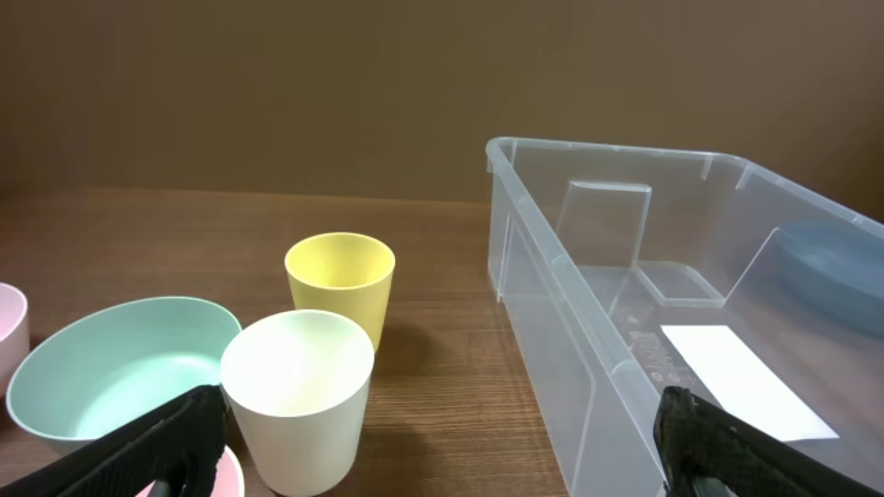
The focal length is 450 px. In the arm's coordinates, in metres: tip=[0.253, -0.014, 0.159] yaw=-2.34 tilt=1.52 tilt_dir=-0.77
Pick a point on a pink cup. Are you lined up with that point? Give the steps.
Pink cup: pixel (14, 303)
Going straight down, the gripper lands: below the image
Error right in the image ~ -0.284 m
Error up in the image ~ 0.181 m
Image right, in the arm's axes = (cos(yaw), sin(yaw)) = (cos(-2.34), sin(-2.34)) = (-0.696, -0.718)
Image up, in the arm's axes = (-sin(yaw), cos(yaw)) = (0.718, -0.696)
Move = error right * image right + error up * image up = -0.284 * (-0.696, -0.718) + 0.181 * (0.718, -0.696) = (0.328, 0.078) m
Target = tip + move = (0.253, -0.014) + (0.328, 0.078) = (0.581, 0.064) m
Distance to move = sqrt(0.328**2 + 0.078**2) = 0.337 m
Lined up (within 0.02 m)? 0.337 >= 0.02, so no
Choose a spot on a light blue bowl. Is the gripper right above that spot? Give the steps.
Light blue bowl: pixel (140, 351)
Going straight down, the gripper lands: below the image
Error right in the image ~ -0.203 m
Error up in the image ~ 0.175 m
Image right, in the arm's axes = (cos(yaw), sin(yaw)) = (cos(-2.34), sin(-2.34)) = (-0.696, -0.718)
Image up, in the arm's axes = (-sin(yaw), cos(yaw)) = (0.718, -0.696)
Move = error right * image right + error up * image up = -0.203 * (-0.696, -0.718) + 0.175 * (0.718, -0.696) = (0.267, 0.024) m
Target = tip + move = (0.253, -0.014) + (0.267, 0.024) = (0.520, 0.010) m
Distance to move = sqrt(0.267**2 + 0.024**2) = 0.268 m
Lined up (within 0.02 m)? 0.268 >= 0.02, so no
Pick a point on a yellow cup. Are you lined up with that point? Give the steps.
Yellow cup: pixel (339, 262)
Going straight down, the gripper lands: below the image
Error right in the image ~ -0.073 m
Error up in the image ~ 0.237 m
Image right, in the arm's axes = (cos(yaw), sin(yaw)) = (cos(-2.34), sin(-2.34)) = (-0.696, -0.718)
Image up, in the arm's axes = (-sin(yaw), cos(yaw)) = (0.718, -0.696)
Move = error right * image right + error up * image up = -0.073 * (-0.696, -0.718) + 0.237 * (0.718, -0.696) = (0.221, -0.113) m
Target = tip + move = (0.253, -0.014) + (0.221, -0.113) = (0.474, -0.127) m
Distance to move = sqrt(0.221**2 + (-0.113)**2) = 0.248 m
Lined up (within 0.02 m)? 0.248 >= 0.02, so no
